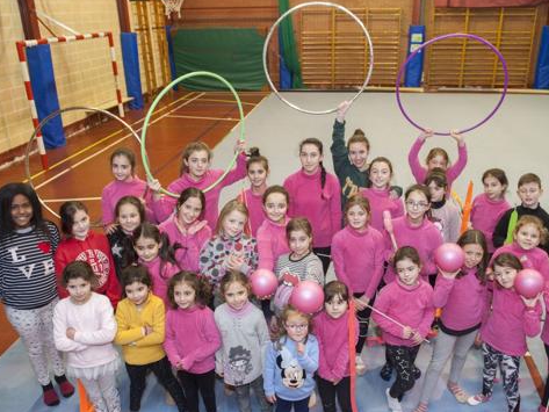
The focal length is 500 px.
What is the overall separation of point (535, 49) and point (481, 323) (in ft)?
44.1

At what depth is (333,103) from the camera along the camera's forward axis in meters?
13.0

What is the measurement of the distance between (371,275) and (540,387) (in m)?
1.45

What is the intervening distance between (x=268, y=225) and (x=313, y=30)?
12659 mm

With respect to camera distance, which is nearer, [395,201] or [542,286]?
[542,286]

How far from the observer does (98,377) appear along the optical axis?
10.1ft

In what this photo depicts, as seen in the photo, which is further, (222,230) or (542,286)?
(222,230)

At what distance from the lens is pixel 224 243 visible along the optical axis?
345cm

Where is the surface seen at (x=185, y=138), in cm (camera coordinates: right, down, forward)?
(-179, -135, 1023)

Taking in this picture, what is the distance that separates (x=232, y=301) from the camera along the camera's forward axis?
2960mm

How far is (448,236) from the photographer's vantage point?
3983 millimetres

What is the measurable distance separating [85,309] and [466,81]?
553 inches

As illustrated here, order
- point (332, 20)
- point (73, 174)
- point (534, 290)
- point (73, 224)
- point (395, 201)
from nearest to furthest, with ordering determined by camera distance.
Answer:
point (534, 290), point (73, 224), point (395, 201), point (73, 174), point (332, 20)

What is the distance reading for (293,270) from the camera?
3.29m

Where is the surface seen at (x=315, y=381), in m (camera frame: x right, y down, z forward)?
(0.26, 1.12, 3.20)

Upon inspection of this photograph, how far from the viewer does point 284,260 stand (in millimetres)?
3357

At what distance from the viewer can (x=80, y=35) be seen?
383 inches

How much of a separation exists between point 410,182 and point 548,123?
532cm

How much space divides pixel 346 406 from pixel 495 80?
13596 millimetres

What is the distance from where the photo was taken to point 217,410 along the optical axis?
344 cm

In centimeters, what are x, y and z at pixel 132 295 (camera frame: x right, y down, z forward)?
(-83, 53, 301)

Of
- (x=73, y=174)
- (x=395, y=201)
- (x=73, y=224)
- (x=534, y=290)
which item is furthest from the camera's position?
(x=73, y=174)
